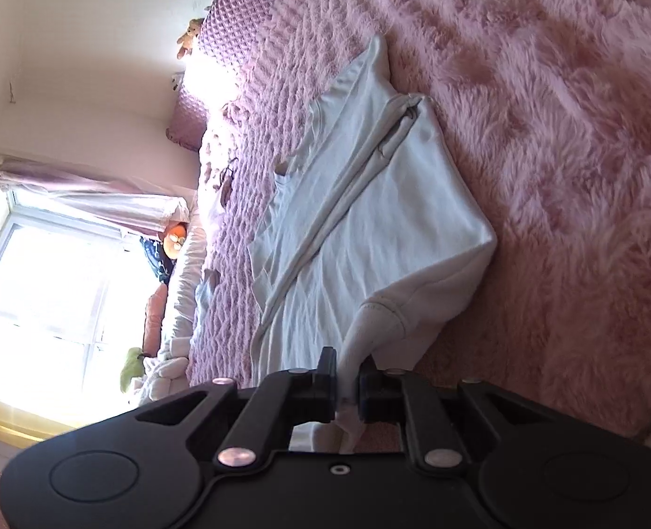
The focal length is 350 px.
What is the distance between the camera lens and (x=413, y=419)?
0.07m

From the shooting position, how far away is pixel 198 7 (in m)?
1.73

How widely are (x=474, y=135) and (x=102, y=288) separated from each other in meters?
2.61

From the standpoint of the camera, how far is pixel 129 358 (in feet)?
5.55

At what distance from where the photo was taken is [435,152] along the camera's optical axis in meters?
0.26

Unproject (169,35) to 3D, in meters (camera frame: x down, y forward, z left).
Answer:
(-1.576, 1.854, 1.083)

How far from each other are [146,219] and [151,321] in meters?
0.59

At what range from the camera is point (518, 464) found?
0.159ft

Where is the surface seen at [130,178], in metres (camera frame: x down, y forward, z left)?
(-0.532, 1.857, 1.193)

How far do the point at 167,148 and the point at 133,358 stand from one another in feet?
4.71

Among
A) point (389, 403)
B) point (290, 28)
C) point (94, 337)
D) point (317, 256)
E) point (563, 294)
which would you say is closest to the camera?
point (389, 403)

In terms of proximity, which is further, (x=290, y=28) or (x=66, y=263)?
(x=66, y=263)

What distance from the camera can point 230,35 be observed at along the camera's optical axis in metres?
1.71

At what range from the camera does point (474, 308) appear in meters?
0.19

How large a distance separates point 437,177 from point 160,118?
2.70m

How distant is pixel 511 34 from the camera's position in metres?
0.18

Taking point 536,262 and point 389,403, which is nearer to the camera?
point 389,403

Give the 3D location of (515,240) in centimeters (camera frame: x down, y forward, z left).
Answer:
(-1.4, 17.5, -10.6)

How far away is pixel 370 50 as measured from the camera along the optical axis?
0.42 meters

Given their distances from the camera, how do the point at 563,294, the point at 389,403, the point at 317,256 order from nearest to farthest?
the point at 389,403
the point at 563,294
the point at 317,256

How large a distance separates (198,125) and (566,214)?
8.060 feet

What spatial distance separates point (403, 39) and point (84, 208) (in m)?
2.10

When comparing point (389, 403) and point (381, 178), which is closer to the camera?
point (389, 403)
